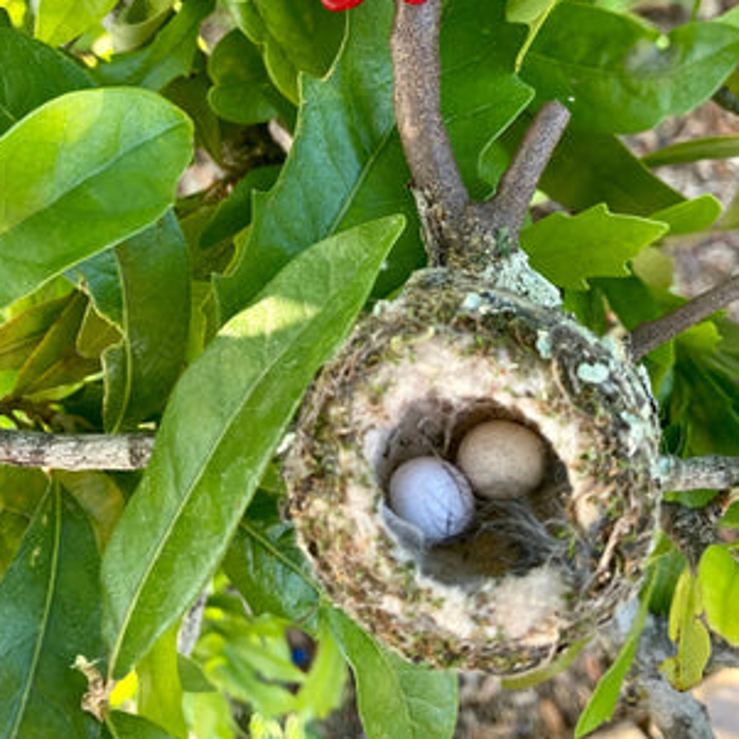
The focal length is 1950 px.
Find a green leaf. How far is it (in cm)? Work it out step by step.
Pixel: (227, 435)
Endpoints: (114, 671), (389, 219)
Span in the image = √((389 − 114)² + (671 − 219)²) = 529 px
True span ≈ 5.7 cm
Distance = focal length × true span / span in the image = 1950 × 5.7 / 529 = 21.0 cm
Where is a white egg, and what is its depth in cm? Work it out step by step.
Pixel: (502, 460)
Endpoints: (457, 452), (546, 465)
Span in the image = √((546 − 457)² + (465 − 452)²) = 90 px
True span ≈ 1.0 cm
Distance = focal length × true span / span in the image = 1950 × 1.0 / 90 = 21.7 cm
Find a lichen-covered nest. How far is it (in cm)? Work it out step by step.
Pixel: (506, 541)
Endpoints: (418, 276), (536, 664)
Span in the image = √((536 − 418)² + (664 − 276)²) = 406 px
True span ≈ 4.4 cm
Distance = focal length × true span / span in the image = 1950 × 4.4 / 406 = 21.1 cm
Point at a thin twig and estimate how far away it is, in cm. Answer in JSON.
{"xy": [691, 313], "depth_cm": 23.5}
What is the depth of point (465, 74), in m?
0.240
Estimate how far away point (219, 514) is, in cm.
20.9
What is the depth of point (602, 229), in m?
0.238
